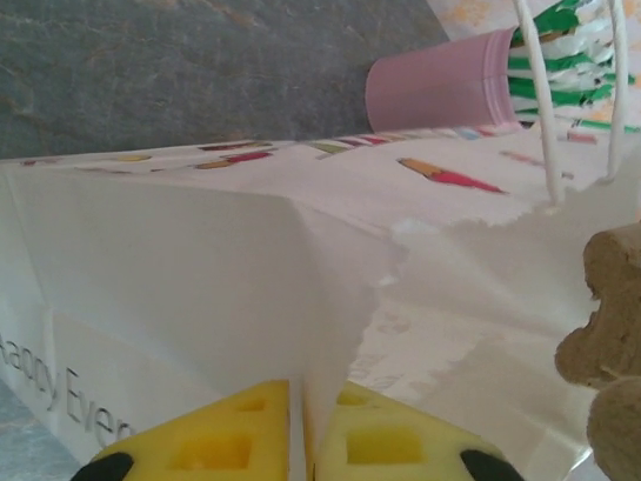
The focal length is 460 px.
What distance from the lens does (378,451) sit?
73mm

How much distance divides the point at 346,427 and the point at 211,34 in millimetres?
358

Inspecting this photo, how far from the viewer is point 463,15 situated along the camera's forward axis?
2.133 ft

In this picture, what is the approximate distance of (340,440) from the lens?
68 millimetres

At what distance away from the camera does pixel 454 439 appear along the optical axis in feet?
0.22

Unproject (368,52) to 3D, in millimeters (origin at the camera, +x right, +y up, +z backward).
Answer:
(55, 215, -525)

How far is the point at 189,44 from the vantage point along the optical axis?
345mm

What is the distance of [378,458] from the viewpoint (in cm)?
7.3

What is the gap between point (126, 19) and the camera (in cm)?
30.5

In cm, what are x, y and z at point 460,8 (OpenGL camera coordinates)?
(19.5, 32.3, -64.1)

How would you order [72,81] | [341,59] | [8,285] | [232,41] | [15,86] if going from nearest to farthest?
1. [8,285]
2. [15,86]
3. [72,81]
4. [232,41]
5. [341,59]

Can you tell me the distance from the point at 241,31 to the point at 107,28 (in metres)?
0.12

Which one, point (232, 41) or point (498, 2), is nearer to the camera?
point (232, 41)

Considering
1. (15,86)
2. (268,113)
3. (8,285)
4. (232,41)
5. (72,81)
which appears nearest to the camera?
(8,285)

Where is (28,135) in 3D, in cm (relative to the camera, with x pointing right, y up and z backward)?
(-17.4, 6.2, -26.4)

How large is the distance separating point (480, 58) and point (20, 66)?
37.9cm

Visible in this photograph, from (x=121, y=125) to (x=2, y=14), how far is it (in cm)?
8.8

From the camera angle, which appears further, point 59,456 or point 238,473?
point 59,456

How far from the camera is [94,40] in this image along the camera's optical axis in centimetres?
29.0

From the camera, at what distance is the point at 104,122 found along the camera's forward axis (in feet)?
0.98

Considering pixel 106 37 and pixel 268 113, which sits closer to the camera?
pixel 106 37

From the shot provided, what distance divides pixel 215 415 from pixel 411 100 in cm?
46.2

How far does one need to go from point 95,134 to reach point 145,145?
0.04 m
